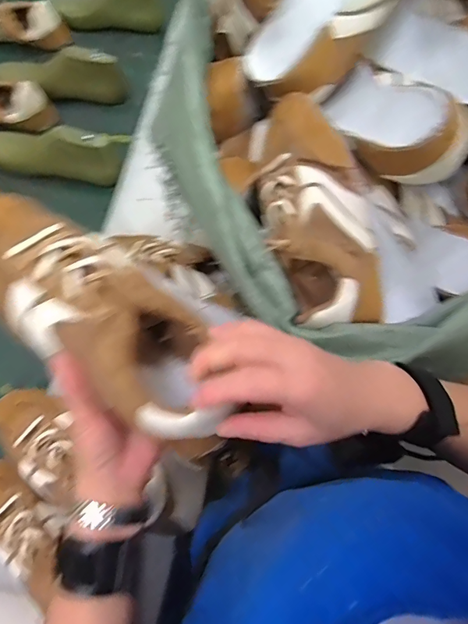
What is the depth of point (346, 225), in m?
0.402
